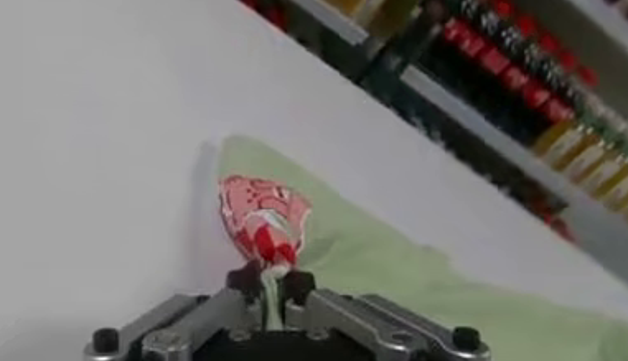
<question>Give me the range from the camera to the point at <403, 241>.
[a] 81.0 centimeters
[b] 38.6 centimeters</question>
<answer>b</answer>
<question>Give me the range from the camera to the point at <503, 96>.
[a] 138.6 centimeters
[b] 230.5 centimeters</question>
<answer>a</answer>
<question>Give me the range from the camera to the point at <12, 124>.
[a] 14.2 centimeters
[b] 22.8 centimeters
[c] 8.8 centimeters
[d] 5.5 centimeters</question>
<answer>b</answer>
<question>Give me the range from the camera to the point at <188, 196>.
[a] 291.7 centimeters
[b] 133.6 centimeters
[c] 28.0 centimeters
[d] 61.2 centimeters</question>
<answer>c</answer>
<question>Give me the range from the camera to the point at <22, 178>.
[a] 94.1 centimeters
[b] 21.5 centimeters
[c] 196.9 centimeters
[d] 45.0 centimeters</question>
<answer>b</answer>
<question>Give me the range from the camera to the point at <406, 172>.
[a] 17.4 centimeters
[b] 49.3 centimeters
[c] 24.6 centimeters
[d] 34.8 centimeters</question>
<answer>b</answer>
